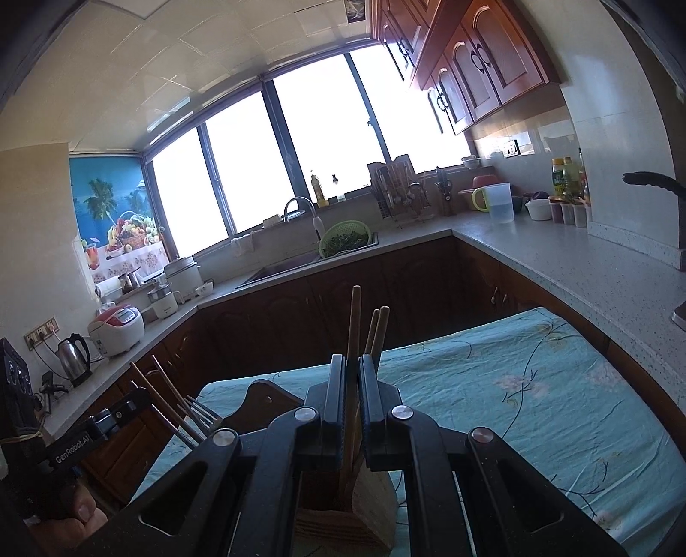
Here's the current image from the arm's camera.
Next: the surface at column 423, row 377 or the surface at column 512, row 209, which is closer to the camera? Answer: the surface at column 423, row 377
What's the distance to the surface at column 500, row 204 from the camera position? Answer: 86.9 cm
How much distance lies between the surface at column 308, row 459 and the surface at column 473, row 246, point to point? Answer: 89.6 cm
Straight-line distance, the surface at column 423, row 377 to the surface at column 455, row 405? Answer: 7.8 cm
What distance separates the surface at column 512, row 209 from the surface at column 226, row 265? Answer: 202.0 cm
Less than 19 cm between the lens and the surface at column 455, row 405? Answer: nope
